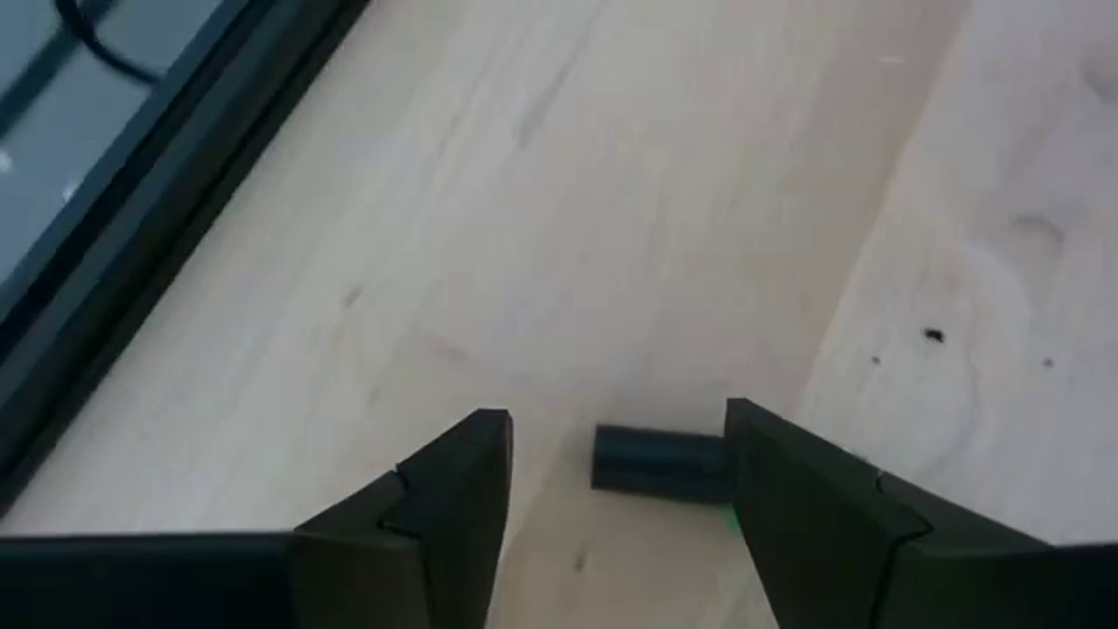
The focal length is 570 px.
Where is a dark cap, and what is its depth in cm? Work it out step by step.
Pixel: (657, 458)
Opposite edges: (660, 497), (667, 432)
Apparent size = √((667 - 660)² + (497 - 432)²) = 65 px
Real size ≈ 1.4 cm
Depth = focal length · real size / apparent size = 570 · 1.4 / 65 = 12.3 cm
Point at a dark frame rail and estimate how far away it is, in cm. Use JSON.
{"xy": [105, 262], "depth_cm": 13.5}
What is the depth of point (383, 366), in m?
0.142
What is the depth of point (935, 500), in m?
0.067
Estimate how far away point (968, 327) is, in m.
0.142
